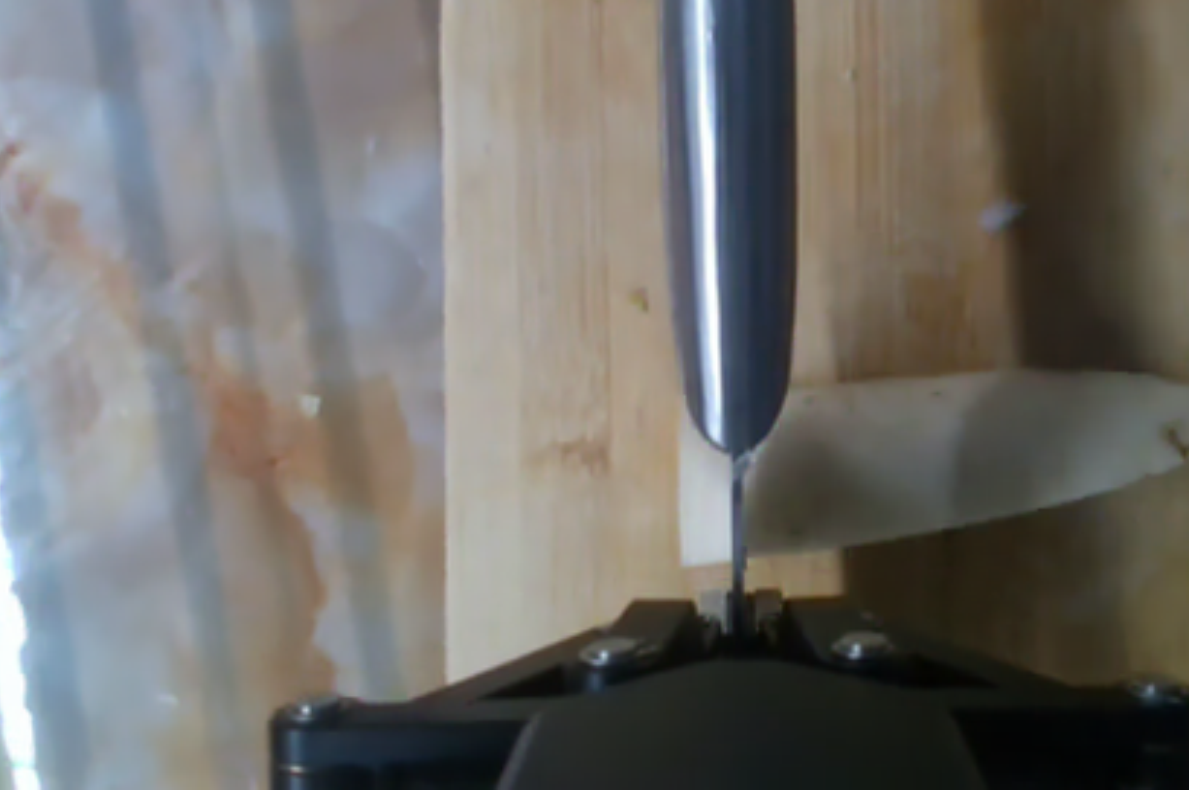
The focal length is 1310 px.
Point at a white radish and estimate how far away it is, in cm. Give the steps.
Position in the image: (992, 457)
Opposite edges: (973, 374), (992, 521)
Size in the image = √((992 − 973)² + (521 − 374)²) = 148 px
Physical size ≈ 3.4 cm
Depth = focal length × physical size ÷ size in the image = 1310 × 3.4 ÷ 148 = 30.1 cm
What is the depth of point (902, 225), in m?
0.311
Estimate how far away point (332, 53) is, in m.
0.325
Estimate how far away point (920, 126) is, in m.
0.311
